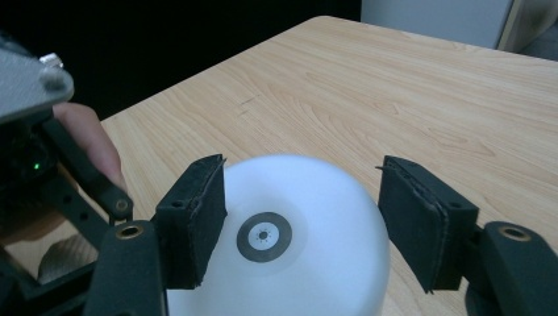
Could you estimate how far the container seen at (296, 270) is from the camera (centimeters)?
9.0 cm.
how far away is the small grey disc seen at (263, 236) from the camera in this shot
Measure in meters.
About 0.100 m.
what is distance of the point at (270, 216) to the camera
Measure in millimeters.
105 mm from the camera.
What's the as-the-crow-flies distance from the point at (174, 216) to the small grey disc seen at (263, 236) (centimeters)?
About 4.0 cm, straight-line.
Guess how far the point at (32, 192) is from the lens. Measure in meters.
Around 0.118 m.
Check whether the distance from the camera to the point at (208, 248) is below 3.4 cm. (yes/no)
no
